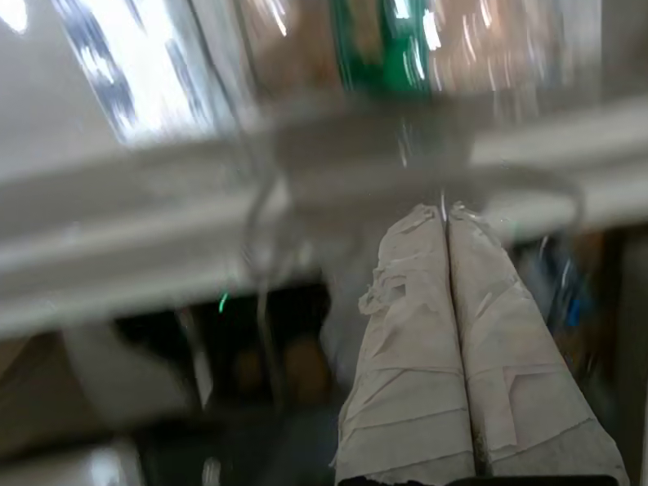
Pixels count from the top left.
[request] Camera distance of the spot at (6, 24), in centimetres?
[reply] 45.8 centimetres
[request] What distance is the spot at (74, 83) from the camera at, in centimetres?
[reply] 48.0 centimetres
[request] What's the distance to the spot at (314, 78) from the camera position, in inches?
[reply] 16.5 inches
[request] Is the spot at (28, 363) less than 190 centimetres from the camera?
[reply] yes
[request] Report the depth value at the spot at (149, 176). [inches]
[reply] 18.6 inches
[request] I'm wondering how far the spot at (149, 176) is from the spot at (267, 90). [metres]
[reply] 0.126 metres
